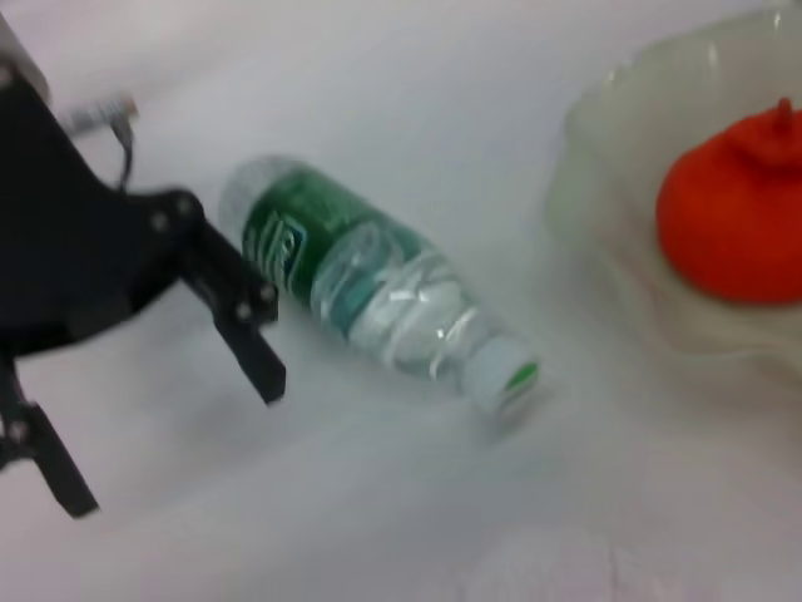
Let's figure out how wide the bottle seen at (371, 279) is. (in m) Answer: 0.056 m
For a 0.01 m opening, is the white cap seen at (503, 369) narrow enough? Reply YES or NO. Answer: NO
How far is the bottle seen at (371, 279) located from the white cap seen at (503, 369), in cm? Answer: 6.8 cm
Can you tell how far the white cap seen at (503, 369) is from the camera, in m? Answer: 0.293 m
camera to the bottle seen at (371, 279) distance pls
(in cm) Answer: 31.7 cm
